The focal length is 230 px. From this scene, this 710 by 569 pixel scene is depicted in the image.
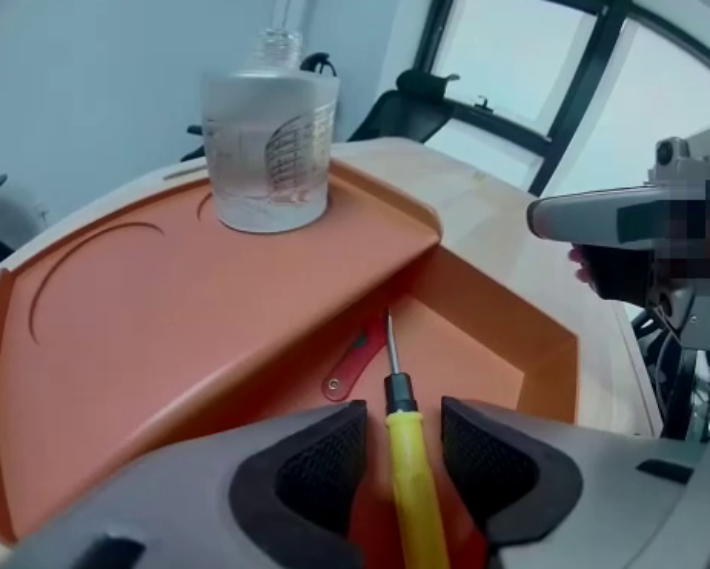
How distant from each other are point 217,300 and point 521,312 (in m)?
0.163

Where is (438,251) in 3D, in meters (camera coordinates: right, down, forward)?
(0.054, -0.022, 0.143)

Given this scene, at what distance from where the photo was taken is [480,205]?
38.7 centimetres

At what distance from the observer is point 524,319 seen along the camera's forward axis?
0.124 metres

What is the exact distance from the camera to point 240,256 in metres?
0.104

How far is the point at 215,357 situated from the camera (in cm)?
7.1

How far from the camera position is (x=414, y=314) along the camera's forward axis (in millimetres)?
169

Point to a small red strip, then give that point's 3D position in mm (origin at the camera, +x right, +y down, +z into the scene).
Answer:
[348, 366], at (-5, 48, 134)

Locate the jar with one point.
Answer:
(269, 146)

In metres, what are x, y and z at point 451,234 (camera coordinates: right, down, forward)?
(0.125, -0.067, 0.284)

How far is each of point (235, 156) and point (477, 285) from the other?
0.150 meters

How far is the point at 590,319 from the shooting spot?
0.668 ft

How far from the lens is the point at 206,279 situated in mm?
92

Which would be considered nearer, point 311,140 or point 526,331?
point 311,140

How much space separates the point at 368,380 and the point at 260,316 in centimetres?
7.7

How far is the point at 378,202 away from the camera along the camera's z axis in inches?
6.10

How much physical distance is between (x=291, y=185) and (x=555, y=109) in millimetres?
1379

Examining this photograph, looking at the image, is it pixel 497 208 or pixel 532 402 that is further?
pixel 497 208

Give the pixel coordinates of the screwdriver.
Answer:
(415,508)

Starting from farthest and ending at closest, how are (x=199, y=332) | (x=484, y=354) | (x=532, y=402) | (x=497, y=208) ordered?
(x=497, y=208)
(x=484, y=354)
(x=532, y=402)
(x=199, y=332)
